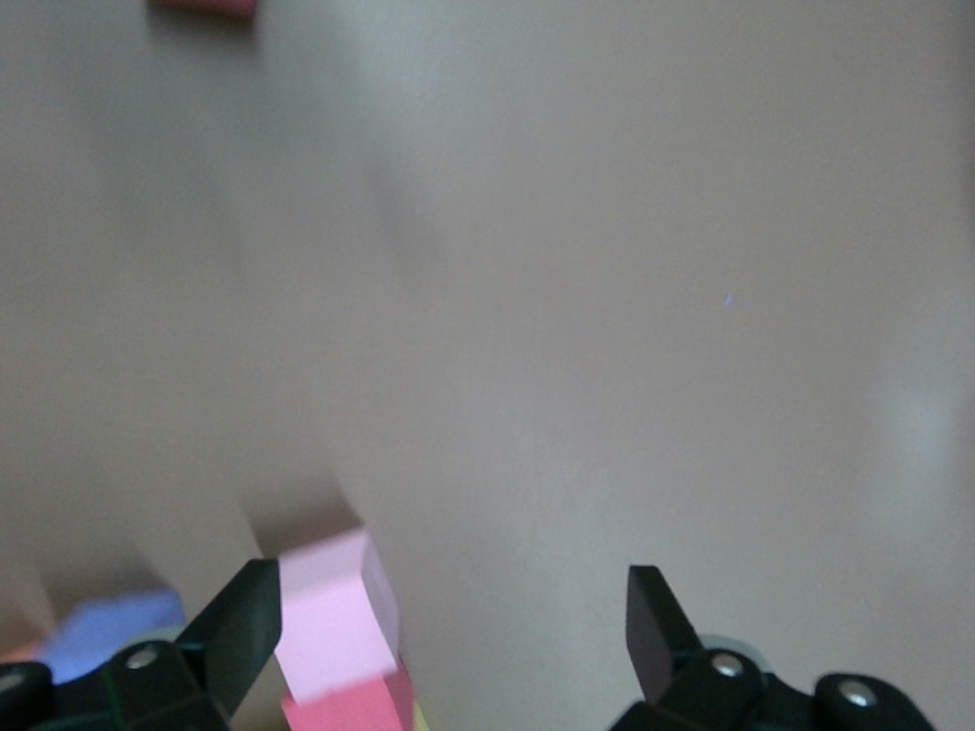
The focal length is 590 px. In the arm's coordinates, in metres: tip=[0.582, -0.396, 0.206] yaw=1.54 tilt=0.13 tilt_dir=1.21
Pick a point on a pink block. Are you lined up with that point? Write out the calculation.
Pink block: at (340, 612)
Spot straight below the gripper: (435, 427)
Offset right in the image ≈ -0.056 m
Offset up in the image ≈ -0.087 m
Image right, in the arm's axes = (cos(yaw), sin(yaw)) = (cos(1.54), sin(1.54)) = (0.031, 1.000)
Image up, in the arm's axes = (-sin(yaw), cos(yaw)) = (-1.000, 0.031)
Move = offset right × image right + offset up × image up = -0.056 × (0.031, 1.000) + (-0.087) × (-1.000, 0.031) = (0.085, -0.059) m
Target = tip + move = (0.582, -0.396) + (0.085, -0.059) = (0.667, -0.455) m
Distance to move = √(0.085² + (-0.059)²) = 0.103 m
Lined up (within 0.02 m)? 0.103 ≥ 0.02, so no
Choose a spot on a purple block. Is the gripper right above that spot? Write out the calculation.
Purple block: at (99, 628)
Spot straight below the gripper: (435, 427)
Offset right in the image ≈ -0.203 m
Offset up in the image ≈ -0.108 m
Image right, in the arm's axes = (cos(yaw), sin(yaw)) = (cos(1.54), sin(1.54)) = (0.031, 1.000)
Image up, in the arm's axes = (-sin(yaw), cos(yaw)) = (-1.000, 0.031)
Move = offset right × image right + offset up × image up = -0.203 × (0.031, 1.000) + (-0.108) × (-1.000, 0.031) = (0.102, -0.206) m
Target = tip + move = (0.582, -0.396) + (0.102, -0.206) = (0.684, -0.602) m
Distance to move = √(0.102² + (-0.206)²) = 0.230 m
Lined up (within 0.02 m)? 0.230 ≥ 0.02, so no
